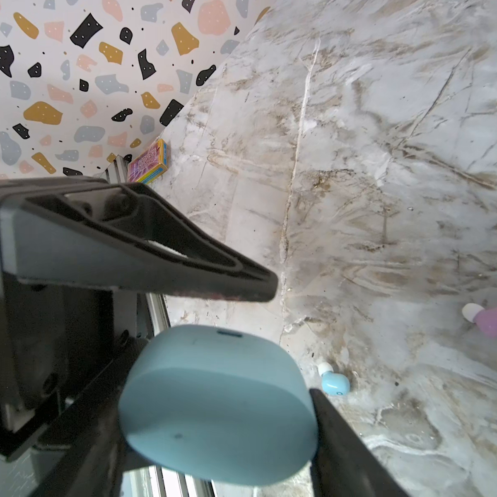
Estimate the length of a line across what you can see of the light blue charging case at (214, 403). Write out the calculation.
Actual size: about 5.5 cm
Endpoints: (123, 388), (316, 421)
Size in the image = sqrt((316 - 123)^2 + (421 - 388)^2) = 196 px
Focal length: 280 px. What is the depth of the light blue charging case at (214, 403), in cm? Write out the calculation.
Distance from the camera = focal length * actual size / size in the image = 280 * 5.5 / 196 = 7.9 cm
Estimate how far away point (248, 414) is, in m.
0.079
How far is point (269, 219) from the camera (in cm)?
32.9
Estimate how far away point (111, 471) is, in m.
0.083
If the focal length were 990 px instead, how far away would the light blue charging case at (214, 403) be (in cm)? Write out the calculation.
Distance from the camera = focal length * actual size / size in the image = 990 * 5.5 / 196 = 27.8 cm
